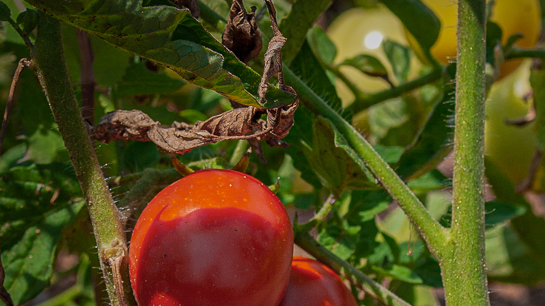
Operator: What's the distance from my viewpoint to the yellow-green tomato at pixel (505, 134)? Roughly is fine. Tell me briefly.
Robot: 480 mm or so.
